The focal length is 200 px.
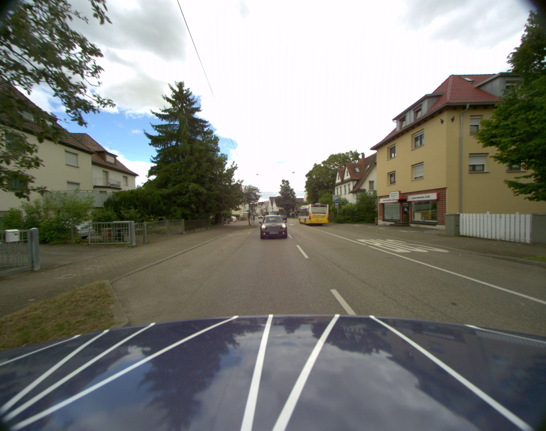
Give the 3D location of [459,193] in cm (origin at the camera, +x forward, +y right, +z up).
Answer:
(1469, 1377, 165)

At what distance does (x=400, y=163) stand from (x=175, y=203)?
23.1m

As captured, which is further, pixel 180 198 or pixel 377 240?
pixel 180 198

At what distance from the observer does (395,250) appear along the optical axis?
339 inches

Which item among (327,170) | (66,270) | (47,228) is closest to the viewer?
(66,270)

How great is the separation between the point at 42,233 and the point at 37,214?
4.23 feet

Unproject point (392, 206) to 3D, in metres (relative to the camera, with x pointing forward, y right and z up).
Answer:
(21.72, 13.11, 0.97)

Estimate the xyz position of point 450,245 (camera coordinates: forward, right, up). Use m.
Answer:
(9.39, 8.40, -1.41)

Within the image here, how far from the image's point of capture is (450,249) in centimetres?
850

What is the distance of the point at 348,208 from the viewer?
28.0m

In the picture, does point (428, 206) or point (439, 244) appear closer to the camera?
point (439, 244)

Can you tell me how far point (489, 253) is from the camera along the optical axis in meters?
7.40

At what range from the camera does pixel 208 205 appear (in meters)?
21.3

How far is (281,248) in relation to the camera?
31.1 ft

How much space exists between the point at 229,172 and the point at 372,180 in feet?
67.8

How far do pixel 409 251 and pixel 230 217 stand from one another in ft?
118

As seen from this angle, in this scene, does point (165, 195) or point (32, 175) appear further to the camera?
point (165, 195)

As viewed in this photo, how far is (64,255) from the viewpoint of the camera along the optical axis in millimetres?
8273

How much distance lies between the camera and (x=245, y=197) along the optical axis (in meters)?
28.1

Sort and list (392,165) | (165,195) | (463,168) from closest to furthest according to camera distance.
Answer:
(463,168) → (165,195) → (392,165)

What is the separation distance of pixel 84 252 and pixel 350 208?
2723 centimetres

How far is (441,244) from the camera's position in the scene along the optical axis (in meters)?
9.66

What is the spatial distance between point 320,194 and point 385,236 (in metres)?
30.6
